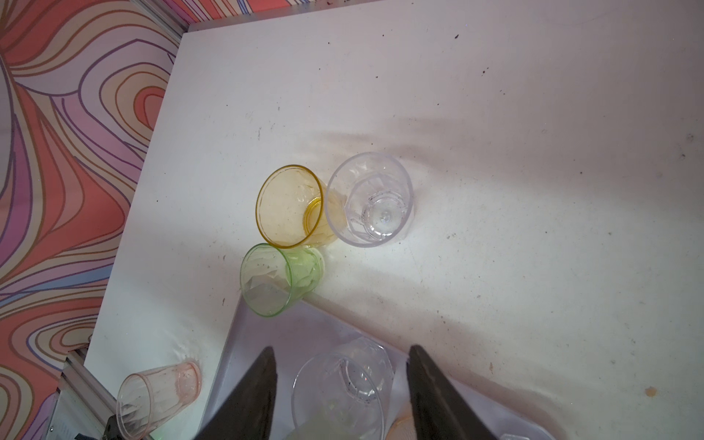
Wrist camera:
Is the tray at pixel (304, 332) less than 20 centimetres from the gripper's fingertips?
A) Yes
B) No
B
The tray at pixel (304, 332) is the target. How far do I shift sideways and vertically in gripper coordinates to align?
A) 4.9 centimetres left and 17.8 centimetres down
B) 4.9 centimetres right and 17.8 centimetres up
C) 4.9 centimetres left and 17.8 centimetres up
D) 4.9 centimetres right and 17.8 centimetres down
A
